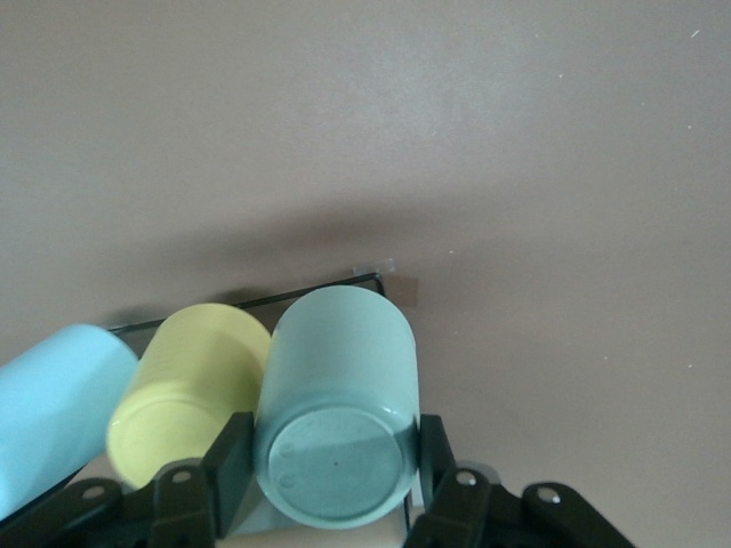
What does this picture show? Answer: Three pastel cups lie on their sides on a dark wire rack against a plain greyish surface, with black gripper fingers around one of them.
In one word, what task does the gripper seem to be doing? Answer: Grasping
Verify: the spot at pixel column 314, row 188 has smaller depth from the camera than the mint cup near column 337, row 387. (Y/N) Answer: N
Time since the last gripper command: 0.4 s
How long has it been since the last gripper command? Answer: 0.4 seconds
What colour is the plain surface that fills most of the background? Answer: It is a brownish grey.
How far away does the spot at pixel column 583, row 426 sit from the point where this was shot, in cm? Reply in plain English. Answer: The depth of the spot at pixel column 583, row 426 is 35.9 cm.
